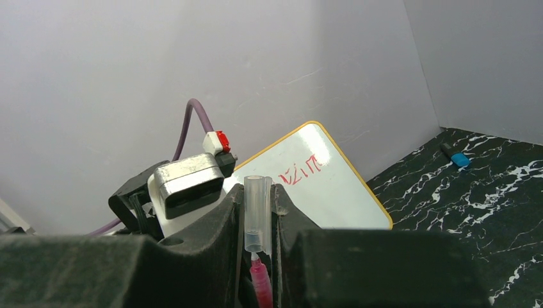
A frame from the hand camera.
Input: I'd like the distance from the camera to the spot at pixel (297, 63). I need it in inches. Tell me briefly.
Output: Depth: 25.6 in.
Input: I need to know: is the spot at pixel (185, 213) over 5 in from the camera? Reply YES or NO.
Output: YES.
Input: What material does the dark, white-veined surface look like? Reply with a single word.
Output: Marble
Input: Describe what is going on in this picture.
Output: A dark gripper holds a clear, tube-like piece with a pink part below it, in front of a yellow-edged white board with red writing and another robot gripper on the left.
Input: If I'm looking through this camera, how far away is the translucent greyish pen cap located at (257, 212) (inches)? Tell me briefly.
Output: Estimated at 5.4 in.
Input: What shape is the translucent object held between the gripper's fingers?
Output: A narrow cylinder
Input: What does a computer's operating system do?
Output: It manages the computer's hardware and lets other programs run on it.
